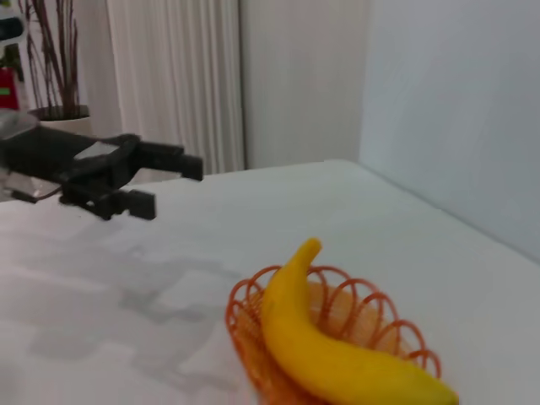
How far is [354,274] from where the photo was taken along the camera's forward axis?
497 mm

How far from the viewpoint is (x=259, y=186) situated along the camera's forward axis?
0.728 m

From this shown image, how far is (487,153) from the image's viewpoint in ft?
1.884

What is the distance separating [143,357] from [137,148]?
162 millimetres

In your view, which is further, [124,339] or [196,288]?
[196,288]

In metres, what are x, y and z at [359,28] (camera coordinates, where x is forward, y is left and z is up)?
(1.095, -0.179, 0.374)

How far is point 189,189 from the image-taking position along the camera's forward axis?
0.721 metres

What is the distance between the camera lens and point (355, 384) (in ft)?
0.959

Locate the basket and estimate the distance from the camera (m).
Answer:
[372, 315], 0.389 m

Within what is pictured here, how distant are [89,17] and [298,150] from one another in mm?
886

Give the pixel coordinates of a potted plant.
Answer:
(51, 76)

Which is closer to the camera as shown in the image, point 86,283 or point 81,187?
point 81,187

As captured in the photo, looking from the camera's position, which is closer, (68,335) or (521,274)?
(68,335)

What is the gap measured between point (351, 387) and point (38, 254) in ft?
1.282

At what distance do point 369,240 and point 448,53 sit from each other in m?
0.245

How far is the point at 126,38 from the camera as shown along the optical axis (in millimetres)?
1668

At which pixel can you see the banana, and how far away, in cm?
(325,350), 31.8 cm

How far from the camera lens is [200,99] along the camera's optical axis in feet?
5.968

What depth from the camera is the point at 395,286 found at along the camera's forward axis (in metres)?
0.477

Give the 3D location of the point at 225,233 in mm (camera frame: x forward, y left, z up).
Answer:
(587, 57, -34)
